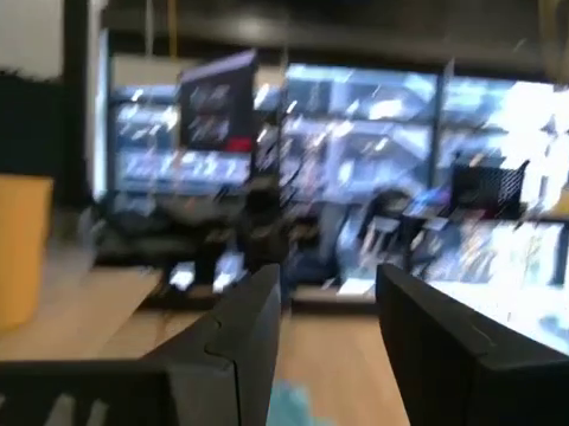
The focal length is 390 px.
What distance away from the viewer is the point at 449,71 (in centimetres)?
378.3

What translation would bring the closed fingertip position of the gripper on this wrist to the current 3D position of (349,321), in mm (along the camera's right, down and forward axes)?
(117, 200, 668)

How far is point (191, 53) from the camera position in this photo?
3612 mm

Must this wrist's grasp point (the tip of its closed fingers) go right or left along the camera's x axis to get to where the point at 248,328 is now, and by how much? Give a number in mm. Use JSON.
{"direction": "left", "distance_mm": 20}

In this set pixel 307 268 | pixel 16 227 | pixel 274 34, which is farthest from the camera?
pixel 274 34

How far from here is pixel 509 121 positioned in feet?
12.836

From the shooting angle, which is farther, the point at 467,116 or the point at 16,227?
the point at 467,116

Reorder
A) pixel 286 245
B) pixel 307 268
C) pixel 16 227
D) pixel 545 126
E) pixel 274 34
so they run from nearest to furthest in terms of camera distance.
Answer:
pixel 16 227
pixel 286 245
pixel 307 268
pixel 274 34
pixel 545 126

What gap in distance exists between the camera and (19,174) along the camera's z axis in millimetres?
3063

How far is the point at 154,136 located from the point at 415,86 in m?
2.609

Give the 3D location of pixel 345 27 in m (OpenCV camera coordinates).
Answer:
(0.580, -1.756, 3.639)

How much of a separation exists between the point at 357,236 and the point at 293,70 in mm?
1725

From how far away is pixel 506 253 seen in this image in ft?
12.988

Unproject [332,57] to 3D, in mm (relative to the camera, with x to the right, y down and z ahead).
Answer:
(462, -1492, 3690)

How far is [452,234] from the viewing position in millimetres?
3901

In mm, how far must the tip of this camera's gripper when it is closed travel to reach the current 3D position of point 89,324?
312

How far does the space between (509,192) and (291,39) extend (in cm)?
237.7

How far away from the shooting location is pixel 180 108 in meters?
1.560

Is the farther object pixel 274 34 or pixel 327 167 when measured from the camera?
pixel 327 167

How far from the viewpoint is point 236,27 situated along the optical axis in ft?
11.775

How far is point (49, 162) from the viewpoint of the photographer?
10.686 feet

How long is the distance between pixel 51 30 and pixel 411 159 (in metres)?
3.597

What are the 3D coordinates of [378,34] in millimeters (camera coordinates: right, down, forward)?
(902, -1704, 3662)

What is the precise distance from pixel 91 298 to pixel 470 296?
4.040 metres

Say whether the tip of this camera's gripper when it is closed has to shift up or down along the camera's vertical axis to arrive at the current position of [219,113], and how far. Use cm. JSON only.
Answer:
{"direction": "up", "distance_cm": 36.6}

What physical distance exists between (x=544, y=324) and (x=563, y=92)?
239.6cm

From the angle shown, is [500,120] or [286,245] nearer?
[286,245]
